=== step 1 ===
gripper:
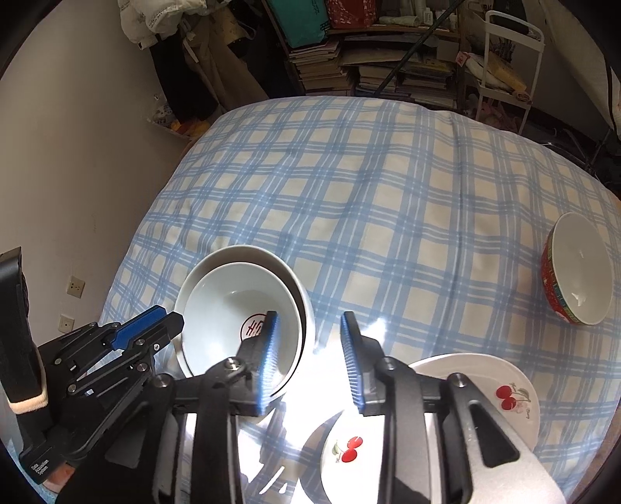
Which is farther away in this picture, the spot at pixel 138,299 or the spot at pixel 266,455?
spot at pixel 138,299
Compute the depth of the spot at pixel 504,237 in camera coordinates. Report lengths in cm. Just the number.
18.1
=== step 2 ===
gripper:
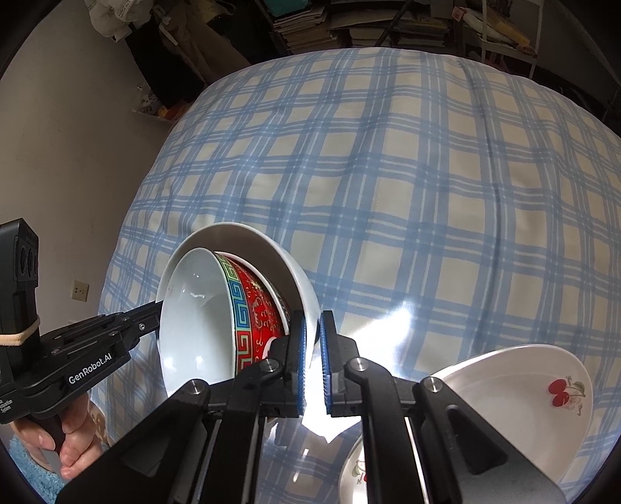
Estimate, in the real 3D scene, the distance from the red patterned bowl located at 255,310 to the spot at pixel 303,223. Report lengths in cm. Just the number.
8.7
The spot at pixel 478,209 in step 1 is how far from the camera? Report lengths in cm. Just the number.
20.7
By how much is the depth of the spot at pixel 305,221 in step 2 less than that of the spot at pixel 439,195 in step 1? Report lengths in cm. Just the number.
4.8
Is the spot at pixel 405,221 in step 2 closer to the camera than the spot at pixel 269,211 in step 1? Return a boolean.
True
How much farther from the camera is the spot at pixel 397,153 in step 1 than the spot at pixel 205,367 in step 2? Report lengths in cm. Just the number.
10.1
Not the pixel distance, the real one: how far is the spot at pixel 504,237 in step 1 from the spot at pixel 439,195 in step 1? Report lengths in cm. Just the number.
8.6
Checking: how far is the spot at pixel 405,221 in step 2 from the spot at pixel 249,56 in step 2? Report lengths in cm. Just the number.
100.0
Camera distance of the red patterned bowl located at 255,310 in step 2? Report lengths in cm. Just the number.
11.4
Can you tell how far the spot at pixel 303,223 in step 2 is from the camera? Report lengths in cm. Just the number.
18.0
